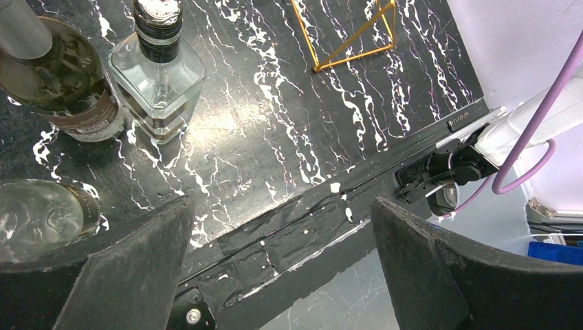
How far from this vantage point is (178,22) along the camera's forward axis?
0.186 meters

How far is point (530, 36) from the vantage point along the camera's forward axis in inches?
24.19

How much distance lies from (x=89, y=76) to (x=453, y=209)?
65.5 cm

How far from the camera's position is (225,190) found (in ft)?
1.504

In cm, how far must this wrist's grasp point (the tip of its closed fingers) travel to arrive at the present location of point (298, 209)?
35.9

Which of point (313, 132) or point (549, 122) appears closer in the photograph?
point (549, 122)

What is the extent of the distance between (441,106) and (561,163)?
0.302m

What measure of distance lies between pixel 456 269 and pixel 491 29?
803 mm

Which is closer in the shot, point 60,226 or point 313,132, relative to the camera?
point 60,226

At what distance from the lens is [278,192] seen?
0.491 meters

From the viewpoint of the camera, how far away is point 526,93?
0.667 meters

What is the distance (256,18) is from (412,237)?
49.8 centimetres

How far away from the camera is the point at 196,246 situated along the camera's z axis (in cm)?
43.5

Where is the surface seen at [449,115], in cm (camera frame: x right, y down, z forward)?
(36.8, -11.7, 66.4)

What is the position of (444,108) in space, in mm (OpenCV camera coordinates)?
(352, -131, 657)

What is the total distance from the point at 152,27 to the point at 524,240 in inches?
35.11

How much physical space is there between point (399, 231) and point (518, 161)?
80.6cm

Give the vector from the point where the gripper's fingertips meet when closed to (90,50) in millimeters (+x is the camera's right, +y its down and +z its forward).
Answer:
(-158, -114, 91)

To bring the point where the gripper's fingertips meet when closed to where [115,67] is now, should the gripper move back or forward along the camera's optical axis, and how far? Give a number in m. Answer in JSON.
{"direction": "forward", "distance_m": 0.094}

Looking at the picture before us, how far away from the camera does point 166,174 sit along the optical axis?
1.404ft

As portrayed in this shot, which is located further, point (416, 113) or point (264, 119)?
point (416, 113)

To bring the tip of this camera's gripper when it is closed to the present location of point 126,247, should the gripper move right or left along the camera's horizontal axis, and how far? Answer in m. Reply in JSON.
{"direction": "left", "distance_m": 0.044}

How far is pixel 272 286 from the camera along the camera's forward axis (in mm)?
469

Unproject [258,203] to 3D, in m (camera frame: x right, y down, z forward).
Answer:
(-0.043, 0.056, 0.476)

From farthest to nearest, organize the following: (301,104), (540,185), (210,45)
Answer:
(540,185) > (301,104) > (210,45)

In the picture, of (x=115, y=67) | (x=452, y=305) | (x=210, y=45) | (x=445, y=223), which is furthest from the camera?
(x=445, y=223)

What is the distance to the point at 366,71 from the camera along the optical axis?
22.94 inches
